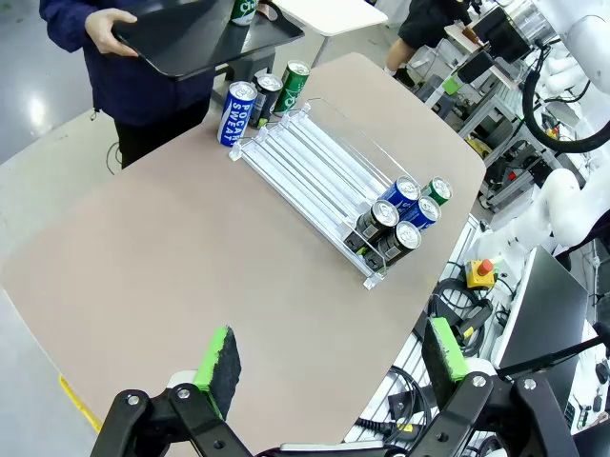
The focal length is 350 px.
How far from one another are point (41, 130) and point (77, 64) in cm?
60.9

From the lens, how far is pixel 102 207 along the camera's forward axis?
52.0 centimetres

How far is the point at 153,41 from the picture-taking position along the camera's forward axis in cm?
51.2

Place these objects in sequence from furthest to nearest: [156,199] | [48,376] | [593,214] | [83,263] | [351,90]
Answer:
[48,376] > [351,90] > [593,214] > [156,199] > [83,263]

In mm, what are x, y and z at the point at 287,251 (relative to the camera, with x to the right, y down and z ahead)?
(-31, 33, 614)

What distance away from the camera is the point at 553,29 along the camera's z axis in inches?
13.46

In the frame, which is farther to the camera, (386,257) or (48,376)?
(48,376)

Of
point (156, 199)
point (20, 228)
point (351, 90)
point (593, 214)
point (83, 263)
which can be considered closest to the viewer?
point (83, 263)

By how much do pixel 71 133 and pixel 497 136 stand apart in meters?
3.034

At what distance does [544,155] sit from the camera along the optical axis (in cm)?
188.5

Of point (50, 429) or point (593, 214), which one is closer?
point (593, 214)

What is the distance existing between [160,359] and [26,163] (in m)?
1.587

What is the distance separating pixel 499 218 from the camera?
2259mm

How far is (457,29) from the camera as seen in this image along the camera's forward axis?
1.833 meters

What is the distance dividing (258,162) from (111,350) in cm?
44.0

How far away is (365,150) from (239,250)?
420mm

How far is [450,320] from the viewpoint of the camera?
851 millimetres

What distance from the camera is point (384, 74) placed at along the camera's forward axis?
1051 millimetres

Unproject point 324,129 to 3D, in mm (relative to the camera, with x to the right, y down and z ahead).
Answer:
(47, -246, 797)

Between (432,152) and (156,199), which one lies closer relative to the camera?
(156,199)

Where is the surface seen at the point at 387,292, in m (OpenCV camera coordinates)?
(0.161, 0.116, 0.652)

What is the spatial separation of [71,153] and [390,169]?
155.5cm

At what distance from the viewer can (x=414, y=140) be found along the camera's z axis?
92.1 centimetres
